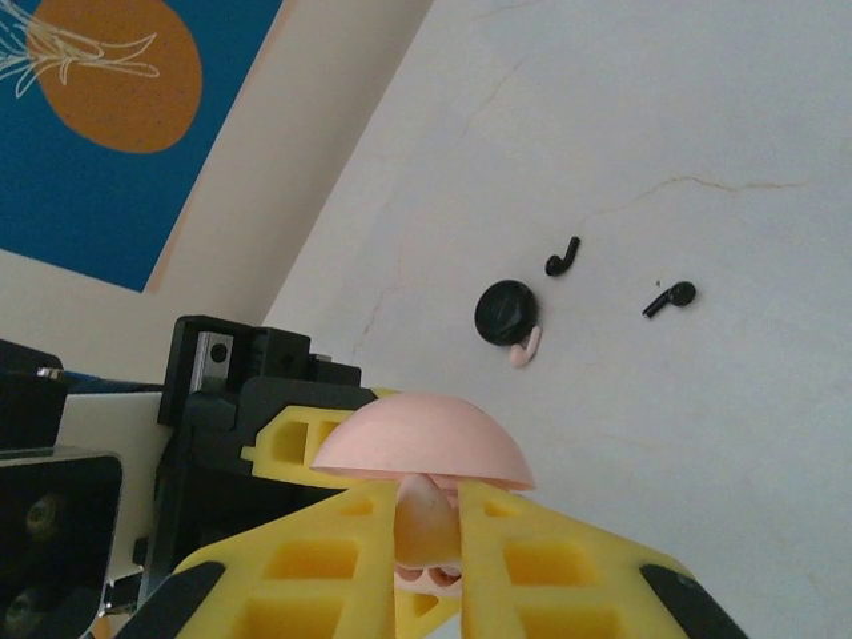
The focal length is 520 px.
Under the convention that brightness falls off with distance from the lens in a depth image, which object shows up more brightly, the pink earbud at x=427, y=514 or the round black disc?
the pink earbud
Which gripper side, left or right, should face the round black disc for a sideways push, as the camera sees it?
right
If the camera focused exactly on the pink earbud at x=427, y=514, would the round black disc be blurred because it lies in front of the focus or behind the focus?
behind the focus
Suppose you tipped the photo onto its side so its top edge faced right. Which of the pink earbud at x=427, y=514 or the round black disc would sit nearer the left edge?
the pink earbud
